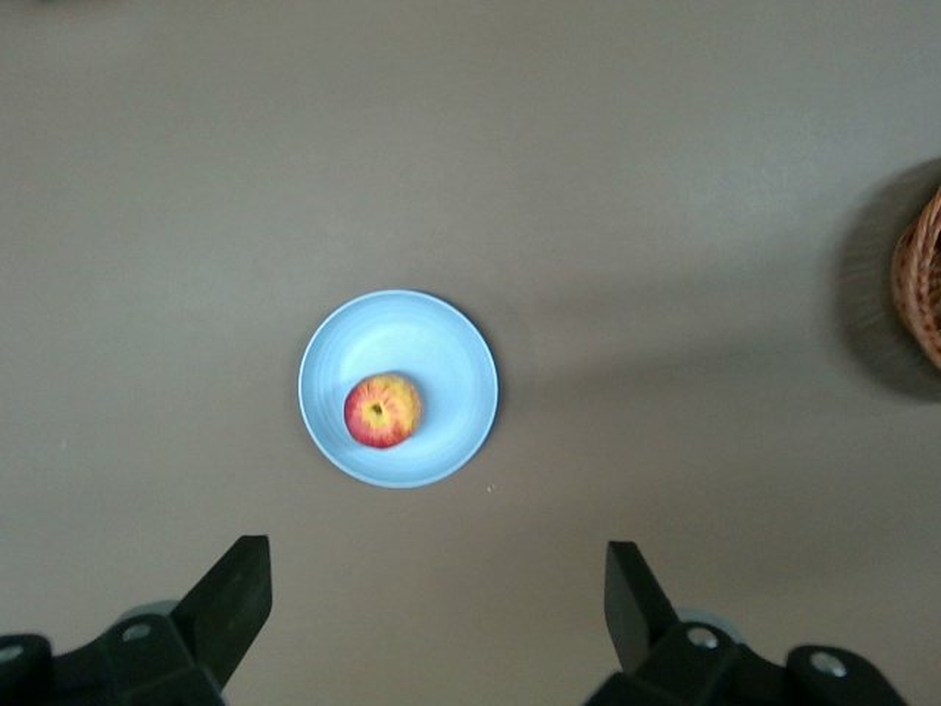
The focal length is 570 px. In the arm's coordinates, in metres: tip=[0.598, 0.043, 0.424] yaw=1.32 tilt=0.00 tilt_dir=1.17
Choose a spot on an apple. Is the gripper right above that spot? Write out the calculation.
Apple: pixel (384, 403)
Spot straight below the gripper: (463, 383)
Gap right in the picture ≈ -0.073 m
Gap up in the picture ≈ -0.009 m
Picture right, in the arm's axes = (cos(yaw), sin(yaw)) = (cos(1.32), sin(1.32)) = (0.248, 0.969)
Picture up, in the arm's axes = (-sin(yaw), cos(yaw)) = (-0.969, 0.248)
Move = gap right × picture right + gap up × picture up = -0.073 × (0.248, 0.969) + (-0.009) × (-0.969, 0.248) = (-0.009, -0.073) m
Target = tip + move = (0.598, 0.043) + (-0.009, -0.073) = (0.589, -0.030) m
Distance to move = √((-0.009)² + (-0.073)²) = 0.074 m
Lined up (within 0.02 m)? 0.074 ≥ 0.02, so no
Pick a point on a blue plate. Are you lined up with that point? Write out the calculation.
Blue plate: pixel (403, 331)
Spot straight below the gripper: (463, 383)
Gap right in the picture ≈ -0.059 m
Gap up in the picture ≈ 0.055 m
Picture right, in the arm's axes = (cos(yaw), sin(yaw)) = (cos(1.32), sin(1.32)) = (0.248, 0.969)
Picture up, in the arm's axes = (-sin(yaw), cos(yaw)) = (-0.969, 0.248)
Move = gap right × picture right + gap up × picture up = -0.059 × (0.248, 0.969) + 0.055 × (-0.969, 0.248) = (-0.068, -0.044) m
Target = tip + move = (0.598, 0.043) + (-0.068, -0.044) = (0.530, -0.001) m
Distance to move = √((-0.068)² + (-0.044)²) = 0.081 m
Lined up (within 0.02 m)? 0.081 ≥ 0.02, so no
